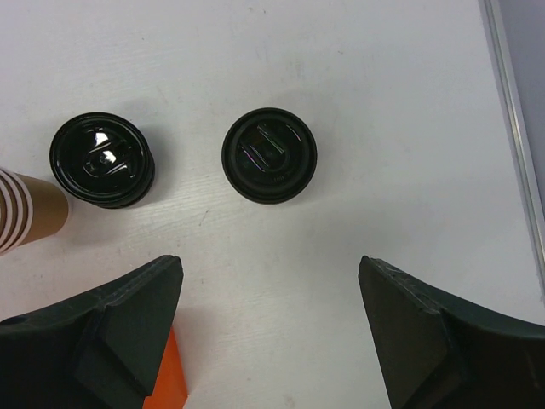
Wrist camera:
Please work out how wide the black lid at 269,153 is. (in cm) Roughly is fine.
9 centimeters.
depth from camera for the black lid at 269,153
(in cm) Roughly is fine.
30 centimeters.
